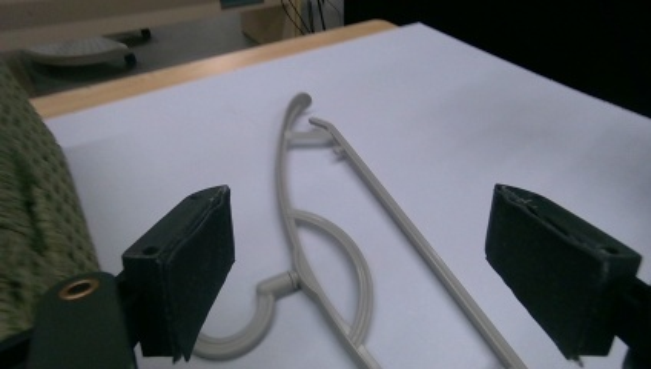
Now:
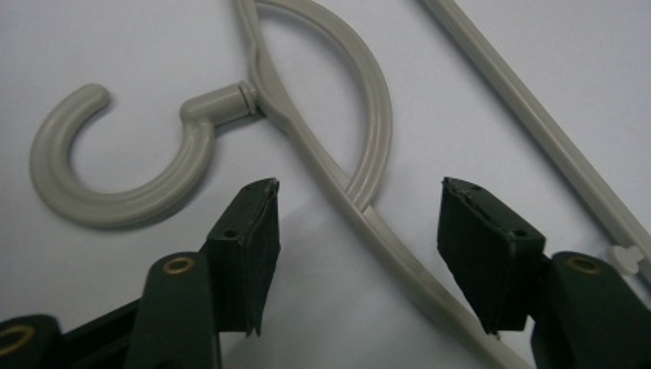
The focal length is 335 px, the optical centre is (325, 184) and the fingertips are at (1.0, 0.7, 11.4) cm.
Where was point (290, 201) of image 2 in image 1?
[318, 348]
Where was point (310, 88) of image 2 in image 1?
[326, 271]
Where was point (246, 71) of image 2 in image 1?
[291, 264]
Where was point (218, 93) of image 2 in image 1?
[277, 276]
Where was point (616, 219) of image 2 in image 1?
[502, 350]
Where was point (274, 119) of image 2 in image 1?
[307, 291]
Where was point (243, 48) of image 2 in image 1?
[289, 250]
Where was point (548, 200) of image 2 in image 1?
[467, 339]
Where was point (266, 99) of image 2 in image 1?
[302, 279]
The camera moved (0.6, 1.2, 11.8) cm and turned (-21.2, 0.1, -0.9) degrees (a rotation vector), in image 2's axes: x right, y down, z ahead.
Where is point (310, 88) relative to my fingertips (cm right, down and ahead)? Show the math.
Same point in image 1: (326, 271)
Lens distortion: small
Corrected for the turn = (326, 271) rotated by (21.2, -0.1, 0.9) degrees = (325, 145)
Shift in y = 145 - 88 = 57 px
Pixels from centre = 145 - 184 = -39 px
Depth = (focal length × move down - pixels from centre × move ahead) / shift = (335 × 1.2 - (-39) × 11.8) / 57 = (402 - (-460.2)) / 57 = 862.2 / 57 = 15.1 cm
Right of the camera = (x - centre x) × depth / focal length = (310 - 325) × 15.1 / 335 = -0.7 cm
Down from the camera = (y - centre y) × depth / focal length = (88 - 184) × 15.1 / 335 = -4.3 cm
From the fingertips = (right, down, depth) - fingertips = (-0.7, -4.3, 15.1) - (1.0, 0.7, 11.4) = (-1.7, -5.0, 3.7) cm
Would closing now pinch that exact spot? no
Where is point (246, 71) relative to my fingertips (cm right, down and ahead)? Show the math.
Same point in image 1: (291, 264)
Lens distortion: small
Corrected for the turn = (291, 264) rotated by (21.2, -0.1, 0.9) degrees = (291, 138)
Shift in y = 138 - 71 = 67 px
Pixels from centre = 138 - 184 = -46 px
Depth = (focal length × move down - pixels from centre × move ahead) / shift = (335 × 1.2 - (-46) × 11.8) / 67 = (402 - (-542.8)) / 67 = 944.8 / 67 = 14.1 cm
Right of the camera = (x - centre x) × depth / focal length = (246 - 325) × 14.1 / 335 = -3.3 cm
Down from the camera = (y - centre y) × depth / focal length = (71 - 184) × 14.1 / 335 = -4.8 cm
From the fingertips = (right, down, depth) - fingertips = (-3.3, -4.8, 14.1) - (1.0, 0.7, 11.4) = (-4.3, -5.5, 2.7) cm
Would closing now pinch that exact spot? no
